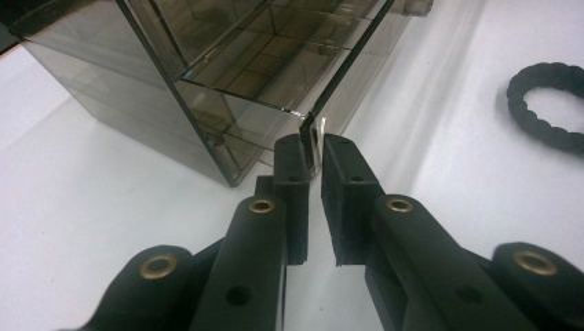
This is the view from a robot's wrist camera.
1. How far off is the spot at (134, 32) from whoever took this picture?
about 8.8 centimetres
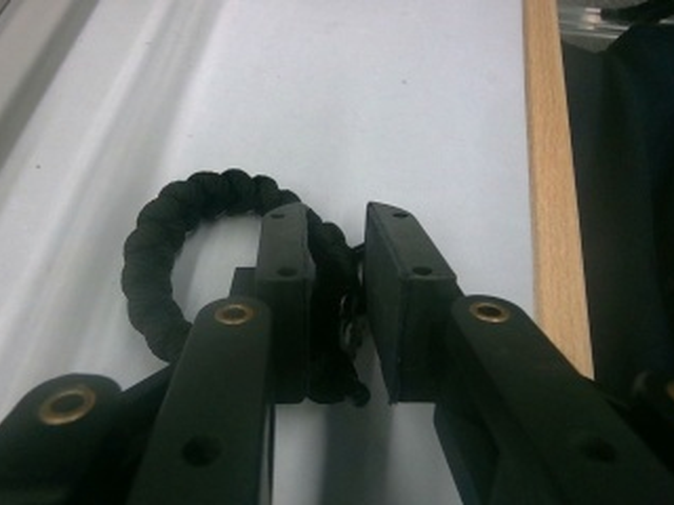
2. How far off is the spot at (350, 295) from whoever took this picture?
about 9.7 centimetres
